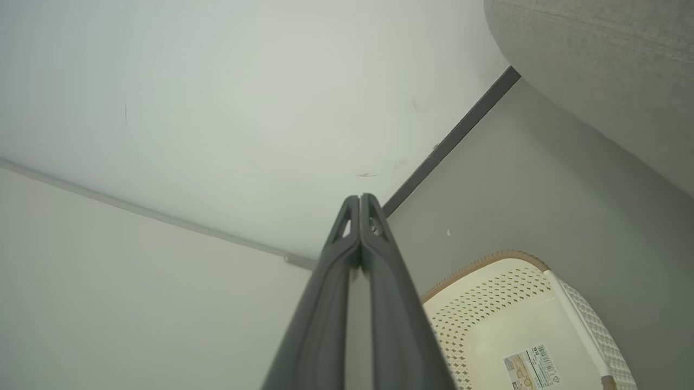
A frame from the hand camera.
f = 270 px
range to the printed label at <534, 368> - 0.40 metres
the surface at <145, 24> camera distance - 0.55 metres
estimated 3D distance, the surface at <145, 24> to the surface at <437, 106> - 0.70 metres
the surface at <496, 135> depth - 0.67 metres
Distance (the surface at <552, 318>, the printed label at <534, 368>) - 0.08 metres
estimated depth of the surface at <452, 220> - 0.69 metres
